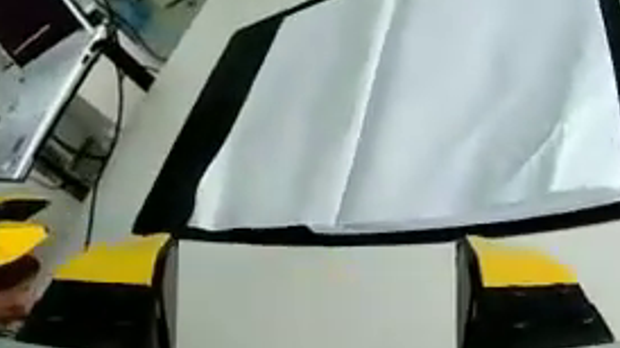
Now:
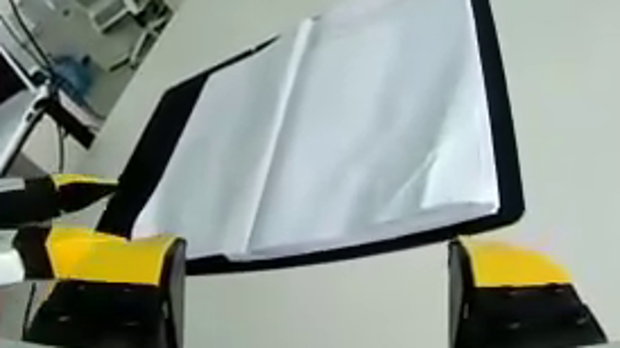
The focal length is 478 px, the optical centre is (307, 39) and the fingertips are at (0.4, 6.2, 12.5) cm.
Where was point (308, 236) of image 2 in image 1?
[412, 212]
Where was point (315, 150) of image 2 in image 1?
[419, 112]
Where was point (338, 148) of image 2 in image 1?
[446, 112]
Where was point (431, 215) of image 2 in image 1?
[559, 199]
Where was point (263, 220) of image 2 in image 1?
[356, 190]
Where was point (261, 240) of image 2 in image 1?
[354, 213]
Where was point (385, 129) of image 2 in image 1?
[503, 94]
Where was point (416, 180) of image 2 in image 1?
[542, 156]
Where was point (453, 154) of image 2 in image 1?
[585, 130]
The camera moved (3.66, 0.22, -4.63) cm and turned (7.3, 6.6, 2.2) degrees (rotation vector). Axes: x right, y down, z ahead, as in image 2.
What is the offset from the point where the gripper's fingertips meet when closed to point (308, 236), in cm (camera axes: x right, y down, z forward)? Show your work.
Match in image 1: (412, 212)
Lens distortion: too large to triangulate
Depth by eye ~ 30.9 cm
Right of the camera ~ 0.1 cm
Down from the camera ~ 13.5 cm
Offset = (right, down, depth) - fingertips = (0.1, 13.5, 30.9) - (0.4, 6.2, 12.5) = (-0.3, 7.3, 18.4) cm
If I closed now, would that point be between the fingertips? no
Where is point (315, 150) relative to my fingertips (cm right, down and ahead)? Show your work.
Match in image 1: (419, 112)
Lens distortion: small
With the camera's turn undone = (419, 112) rotated by (-7.3, -6.6, -2.2) degrees = (368, 170)
Shift in x = 368 - 315 = 53 px
Pixels from centre = 368 - 307 = 61 px
Depth = (focal length * move right - pixels from centre * move ahead) / shift = (478 * 3.66 - 61 * (-4.63)) / 53 = (1749.48 - (-282.43)) / 53 = 2031.91 / 53 = 38.3 cm
Right of the camera = (x - centre x) * depth / focal length = (315 - 307) * 38.3 / 478 = 0.6 cm
Down from the camera = (y - centre y) * depth / focal length = (150 - 39) * 38.3 / 478 = 8.9 cm
Offset = (right, down, depth) - fingertips = (0.6, 8.9, 38.3) - (0.4, 6.2, 12.5) = (0.2, 2.7, 25.8) cm
If I closed now, would that point be between the fingertips? no
